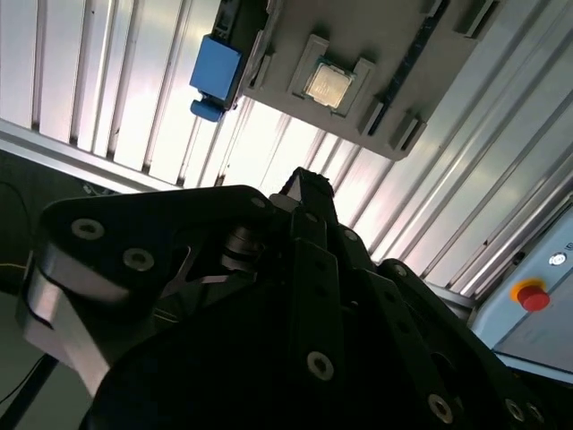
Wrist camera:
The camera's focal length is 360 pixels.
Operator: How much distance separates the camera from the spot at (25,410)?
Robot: 99.6 centimetres
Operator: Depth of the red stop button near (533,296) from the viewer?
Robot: 39.0 centimetres
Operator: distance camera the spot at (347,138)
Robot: 35.7 centimetres
